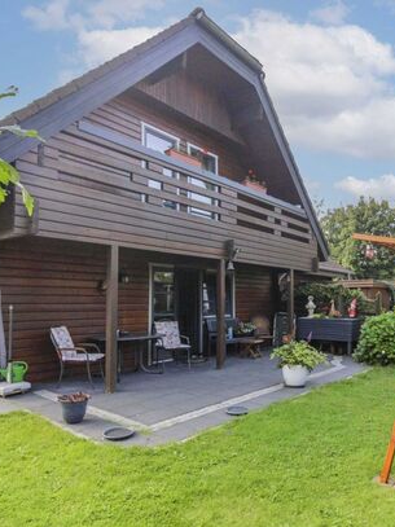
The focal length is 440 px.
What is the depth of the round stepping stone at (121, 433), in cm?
443.4
